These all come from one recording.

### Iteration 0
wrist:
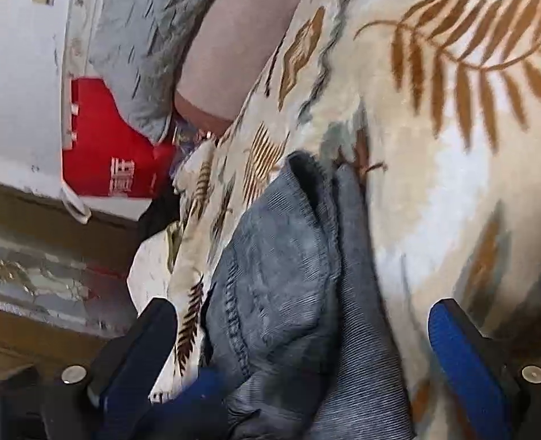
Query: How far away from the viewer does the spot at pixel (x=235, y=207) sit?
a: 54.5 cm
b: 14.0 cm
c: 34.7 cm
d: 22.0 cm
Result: a
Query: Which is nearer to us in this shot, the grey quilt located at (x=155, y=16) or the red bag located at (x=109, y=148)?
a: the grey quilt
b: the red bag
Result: a
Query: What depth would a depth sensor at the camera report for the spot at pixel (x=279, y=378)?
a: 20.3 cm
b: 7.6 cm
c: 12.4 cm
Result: a
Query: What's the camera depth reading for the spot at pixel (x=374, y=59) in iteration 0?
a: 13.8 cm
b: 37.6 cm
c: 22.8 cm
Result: c
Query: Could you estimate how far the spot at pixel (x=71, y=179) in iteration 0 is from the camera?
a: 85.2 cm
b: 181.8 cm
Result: a

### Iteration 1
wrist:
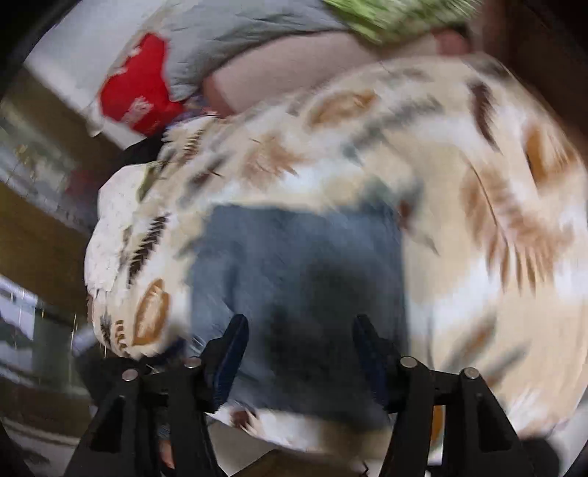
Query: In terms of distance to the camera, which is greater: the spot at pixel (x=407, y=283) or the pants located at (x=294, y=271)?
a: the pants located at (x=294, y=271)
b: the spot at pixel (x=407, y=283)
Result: a
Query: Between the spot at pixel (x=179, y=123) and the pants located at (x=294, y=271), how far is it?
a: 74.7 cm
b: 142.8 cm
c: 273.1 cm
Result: a
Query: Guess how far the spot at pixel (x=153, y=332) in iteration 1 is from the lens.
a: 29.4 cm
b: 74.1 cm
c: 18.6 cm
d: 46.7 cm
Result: a
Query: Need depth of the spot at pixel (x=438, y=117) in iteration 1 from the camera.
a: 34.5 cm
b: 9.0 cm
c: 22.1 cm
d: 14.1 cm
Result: c
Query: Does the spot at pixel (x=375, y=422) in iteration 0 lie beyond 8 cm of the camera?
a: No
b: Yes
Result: b
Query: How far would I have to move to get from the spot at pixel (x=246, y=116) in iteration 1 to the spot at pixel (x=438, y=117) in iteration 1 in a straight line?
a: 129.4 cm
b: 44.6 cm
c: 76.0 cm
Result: b
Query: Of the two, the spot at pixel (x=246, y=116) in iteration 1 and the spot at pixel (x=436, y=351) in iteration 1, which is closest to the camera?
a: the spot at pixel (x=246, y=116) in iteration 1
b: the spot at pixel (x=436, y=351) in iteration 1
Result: b
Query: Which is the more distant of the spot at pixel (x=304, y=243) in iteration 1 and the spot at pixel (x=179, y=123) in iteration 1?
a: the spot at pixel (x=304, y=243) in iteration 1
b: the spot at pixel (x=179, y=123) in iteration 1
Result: b
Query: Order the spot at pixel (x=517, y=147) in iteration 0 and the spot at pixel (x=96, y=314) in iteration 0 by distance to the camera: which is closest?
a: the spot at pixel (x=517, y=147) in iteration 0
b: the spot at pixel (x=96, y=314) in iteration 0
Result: a
